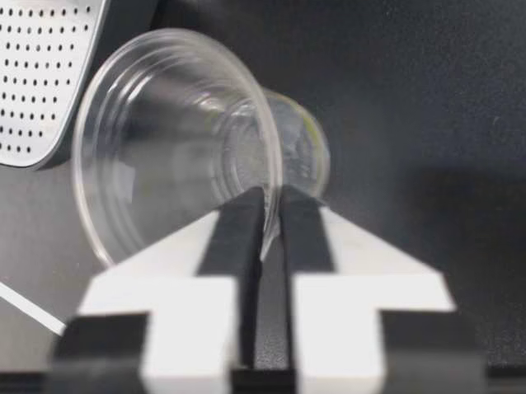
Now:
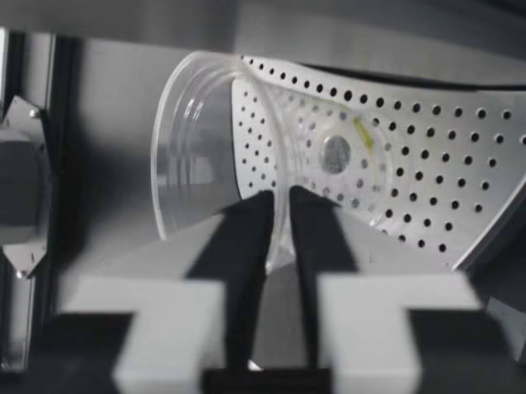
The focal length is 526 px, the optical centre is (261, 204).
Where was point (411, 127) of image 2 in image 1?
[31, 28]
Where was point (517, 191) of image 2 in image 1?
[85, 65]
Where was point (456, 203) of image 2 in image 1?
[59, 81]
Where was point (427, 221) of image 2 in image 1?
[45, 99]
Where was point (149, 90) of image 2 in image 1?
out of view
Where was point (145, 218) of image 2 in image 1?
out of view
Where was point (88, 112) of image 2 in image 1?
out of view
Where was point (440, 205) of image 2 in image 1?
[48, 84]
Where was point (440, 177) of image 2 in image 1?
[49, 64]
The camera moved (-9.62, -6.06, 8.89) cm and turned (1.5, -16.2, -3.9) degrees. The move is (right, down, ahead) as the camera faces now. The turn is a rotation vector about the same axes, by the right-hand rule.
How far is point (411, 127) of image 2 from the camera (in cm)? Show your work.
Match in image 1: (31, 28)
Lens distortion: small
Without the rotation = (31, 28) rotated by (-1.5, 16.2, 3.9) degrees = (204, 46)
Shift in x = 204 - 411 = -207 px
Pixels from centre = 204 - 261 = -57 px
Depth = (focal length · move right - pixels from centre · move ahead) / shift = (526 · (-9.62) - (-57) · 8.89) / (-207) = (-5060.12 - (-506.73)) / (-207) = -4553.39 / (-207) = 22.0 cm
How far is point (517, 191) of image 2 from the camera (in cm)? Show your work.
Match in image 1: (85, 65)
Lens distortion: small
Without the rotation = (85, 65) rotated by (-1.5, 16.2, 3.9) degrees = (249, 80)
Shift in x = 249 - 517 = -268 px
Pixels from centre = 249 - 261 = -12 px
Depth = (focal length · move right - pixels from centre · move ahead) / shift = (526 · (-9.62) - (-12) · 8.89) / (-268) = (-5060.12 - (-106.68)) / (-268) = -4953.44 / (-268) = 18.5 cm
